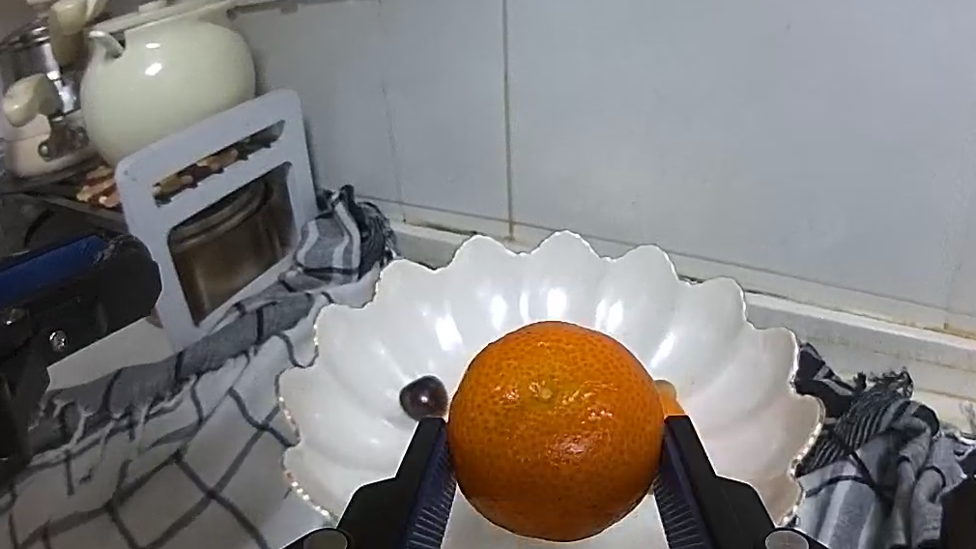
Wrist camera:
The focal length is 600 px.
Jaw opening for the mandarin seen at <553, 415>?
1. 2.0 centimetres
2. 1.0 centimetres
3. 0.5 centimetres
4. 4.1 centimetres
4.

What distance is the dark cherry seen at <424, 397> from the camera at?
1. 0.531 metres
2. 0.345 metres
2.

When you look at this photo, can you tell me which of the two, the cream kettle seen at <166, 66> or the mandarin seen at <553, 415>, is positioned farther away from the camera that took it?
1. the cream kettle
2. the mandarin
1.

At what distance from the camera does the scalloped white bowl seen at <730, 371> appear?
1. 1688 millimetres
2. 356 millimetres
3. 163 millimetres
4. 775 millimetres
2.

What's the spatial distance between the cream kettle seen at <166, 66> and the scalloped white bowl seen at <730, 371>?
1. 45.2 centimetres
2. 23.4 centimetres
1.

